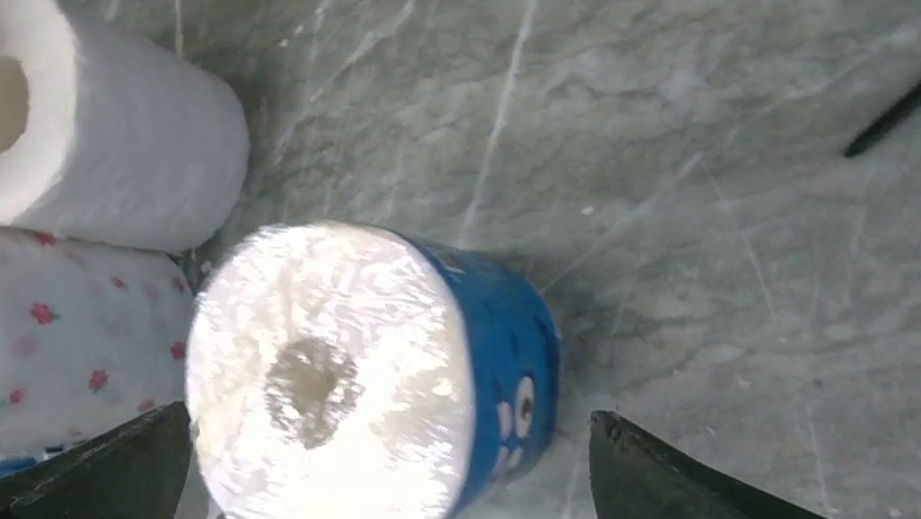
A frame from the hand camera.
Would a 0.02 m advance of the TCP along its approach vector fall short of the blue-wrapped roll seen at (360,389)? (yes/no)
Yes.
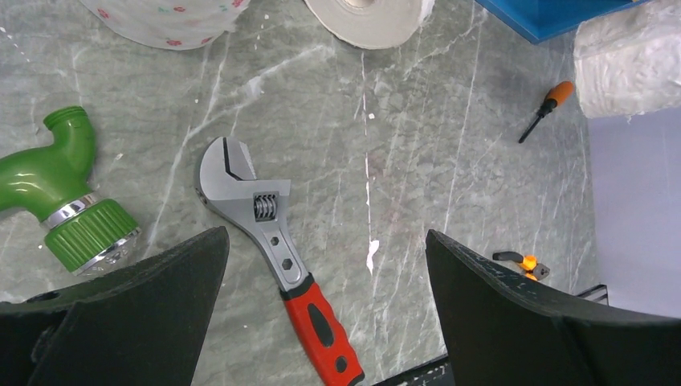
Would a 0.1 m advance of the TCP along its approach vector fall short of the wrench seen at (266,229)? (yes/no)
No.
